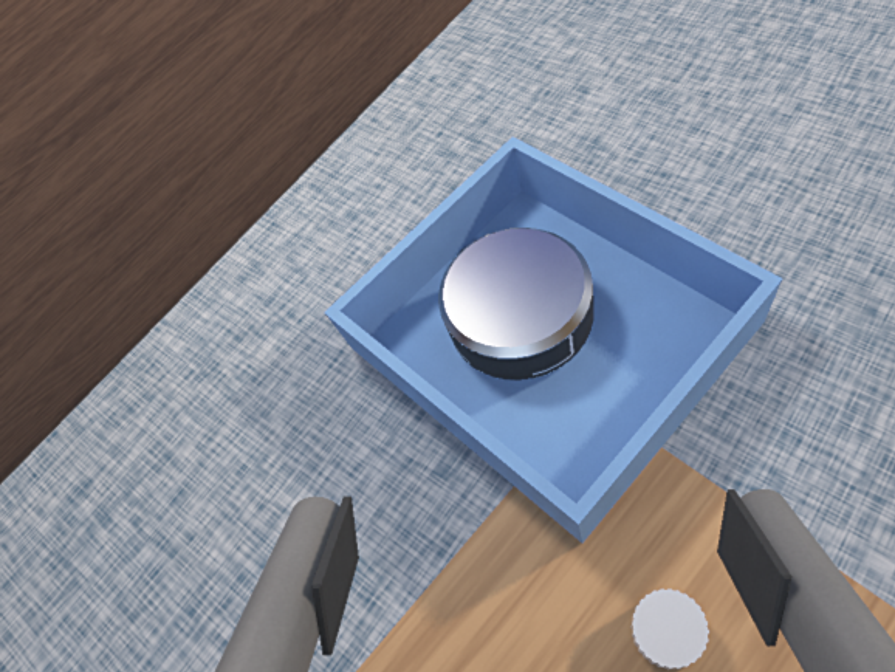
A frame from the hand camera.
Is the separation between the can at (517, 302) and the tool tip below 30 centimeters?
Yes.
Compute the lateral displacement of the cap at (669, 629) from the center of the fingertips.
Right 6.7 centimeters.
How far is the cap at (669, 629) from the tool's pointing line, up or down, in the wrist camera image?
Down 12.7 centimeters.
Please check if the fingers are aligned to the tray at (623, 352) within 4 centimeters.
No.
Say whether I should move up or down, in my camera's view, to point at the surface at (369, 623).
Down.
